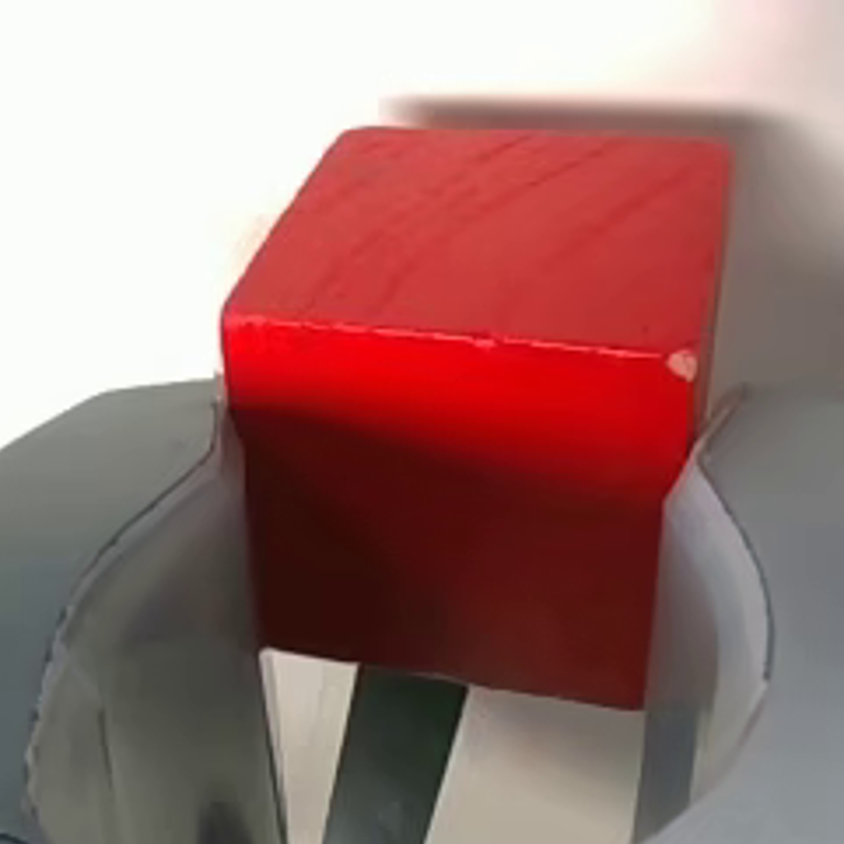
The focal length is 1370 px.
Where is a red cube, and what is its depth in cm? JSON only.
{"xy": [478, 400], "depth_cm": 10.5}
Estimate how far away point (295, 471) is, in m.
0.115
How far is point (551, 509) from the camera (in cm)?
10.8
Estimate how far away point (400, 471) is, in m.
0.111
